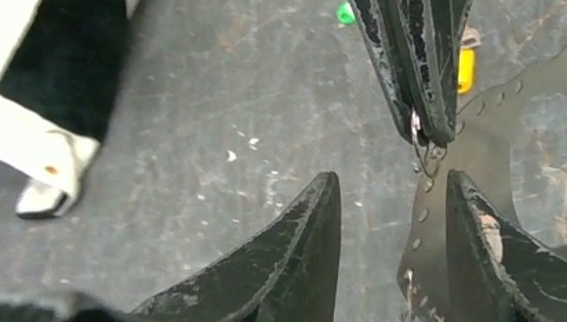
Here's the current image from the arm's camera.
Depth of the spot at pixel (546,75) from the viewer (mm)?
447 mm
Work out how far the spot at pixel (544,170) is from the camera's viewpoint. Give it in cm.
42.2 cm
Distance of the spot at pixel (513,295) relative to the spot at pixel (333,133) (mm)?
458 mm
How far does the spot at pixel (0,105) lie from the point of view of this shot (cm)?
61.6 cm
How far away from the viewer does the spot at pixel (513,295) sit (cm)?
7.3 cm
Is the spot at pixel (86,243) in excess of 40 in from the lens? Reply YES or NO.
NO
